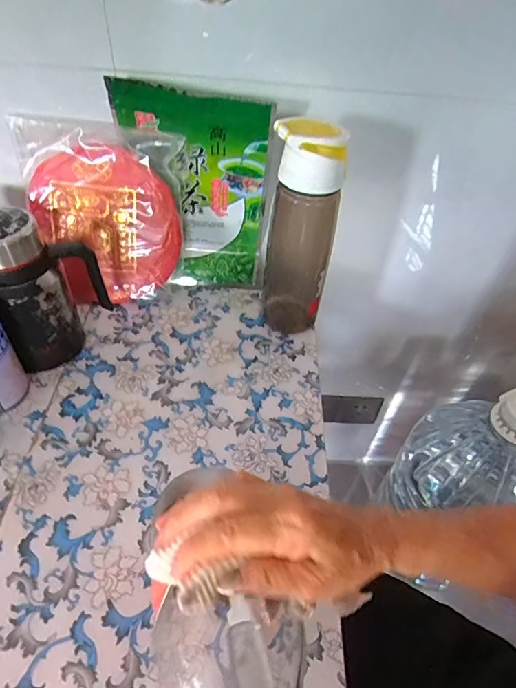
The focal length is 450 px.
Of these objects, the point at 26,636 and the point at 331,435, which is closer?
the point at 26,636

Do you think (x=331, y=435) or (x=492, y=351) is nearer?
(x=492, y=351)

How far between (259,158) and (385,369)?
1.486ft

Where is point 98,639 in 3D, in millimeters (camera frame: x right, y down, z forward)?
(-120, 223, 337)

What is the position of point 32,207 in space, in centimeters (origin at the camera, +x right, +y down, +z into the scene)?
(-26.8, -16.2, 53.0)

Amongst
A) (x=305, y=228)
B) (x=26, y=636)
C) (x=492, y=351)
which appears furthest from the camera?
(x=492, y=351)

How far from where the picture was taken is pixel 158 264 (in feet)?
1.831

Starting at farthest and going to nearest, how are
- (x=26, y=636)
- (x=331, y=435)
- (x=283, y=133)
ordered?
1. (x=331, y=435)
2. (x=283, y=133)
3. (x=26, y=636)

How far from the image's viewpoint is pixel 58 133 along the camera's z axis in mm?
488

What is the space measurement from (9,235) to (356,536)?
15.13 inches

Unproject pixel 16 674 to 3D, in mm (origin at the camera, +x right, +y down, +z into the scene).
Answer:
(-172, 236, 318)

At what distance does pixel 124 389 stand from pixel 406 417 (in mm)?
622

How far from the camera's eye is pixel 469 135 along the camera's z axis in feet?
1.774

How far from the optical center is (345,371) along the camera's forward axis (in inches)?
31.88

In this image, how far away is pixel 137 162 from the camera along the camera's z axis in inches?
19.75

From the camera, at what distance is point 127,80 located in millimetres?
455

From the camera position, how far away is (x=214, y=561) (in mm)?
246

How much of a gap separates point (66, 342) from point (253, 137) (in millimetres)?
307

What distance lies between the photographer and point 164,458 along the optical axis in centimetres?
44.2

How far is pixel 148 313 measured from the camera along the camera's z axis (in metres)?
0.583

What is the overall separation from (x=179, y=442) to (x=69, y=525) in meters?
0.122

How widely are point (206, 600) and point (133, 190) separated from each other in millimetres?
436

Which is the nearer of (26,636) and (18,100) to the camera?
(26,636)
